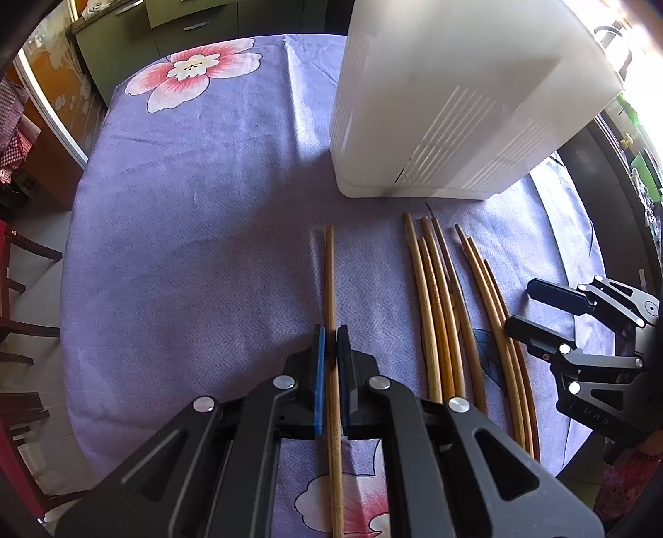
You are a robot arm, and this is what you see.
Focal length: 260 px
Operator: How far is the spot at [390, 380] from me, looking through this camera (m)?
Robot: Roughly 0.080 m.
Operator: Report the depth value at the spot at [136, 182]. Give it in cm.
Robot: Roughly 13.7 cm.
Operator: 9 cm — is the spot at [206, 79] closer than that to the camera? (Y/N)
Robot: N.
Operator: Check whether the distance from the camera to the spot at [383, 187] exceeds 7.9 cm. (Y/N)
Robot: Y.
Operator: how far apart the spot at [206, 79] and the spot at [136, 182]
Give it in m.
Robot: Roughly 0.131 m.
